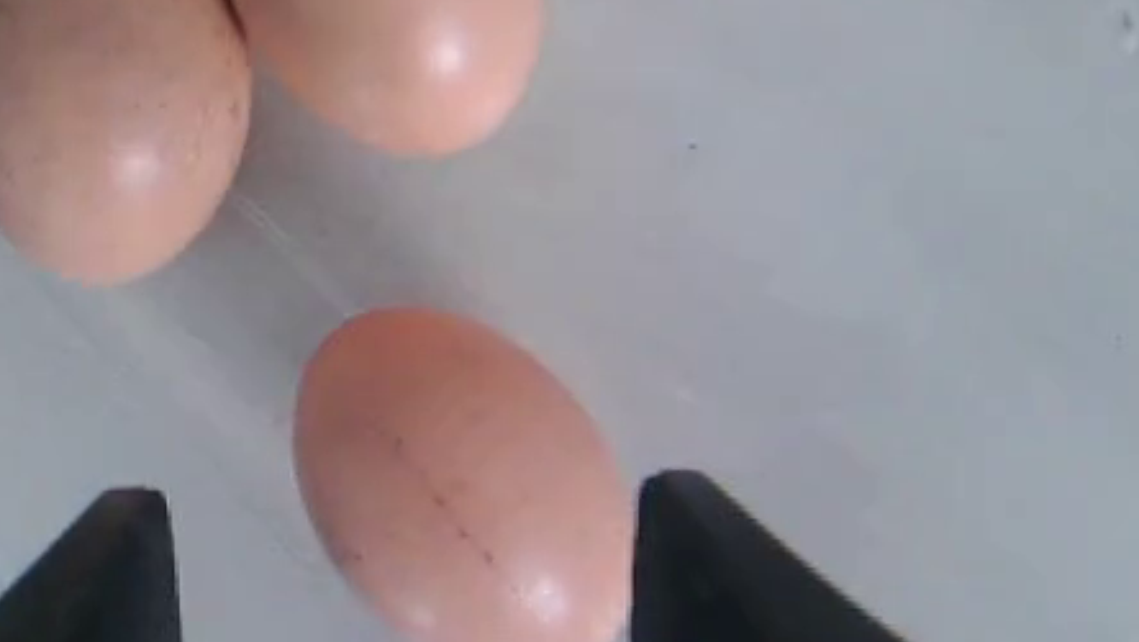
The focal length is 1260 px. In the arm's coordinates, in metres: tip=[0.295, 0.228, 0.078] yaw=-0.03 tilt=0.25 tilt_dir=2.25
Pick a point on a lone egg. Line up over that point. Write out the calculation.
Lone egg: at (463, 491)
Spot straight below the gripper: (453, 411)
Gap right in the image ≈ 0.002 m
Gap up in the image ≈ -0.009 m
Image right, in the arm's axes = (cos(yaw), sin(yaw)) = (cos(-0.03), sin(-0.03)) = (1.000, -0.030)
Image up, in the arm's axes = (-sin(yaw), cos(yaw)) = (0.030, 1.000)
Move = gap right × image right + gap up × image up = 0.002 × (1.000, -0.030) + (-0.009) × (0.030, 1.000) = (0.002, -0.009) m
Target = tip + move = (0.295, 0.228) + (0.002, -0.009) = (0.297, 0.219) m
Length of the move = √(0.002² + (-0.009)²) = 0.009 m
Lined up before moving (within 0.02 m)? 0.009 < 0.02, so yes
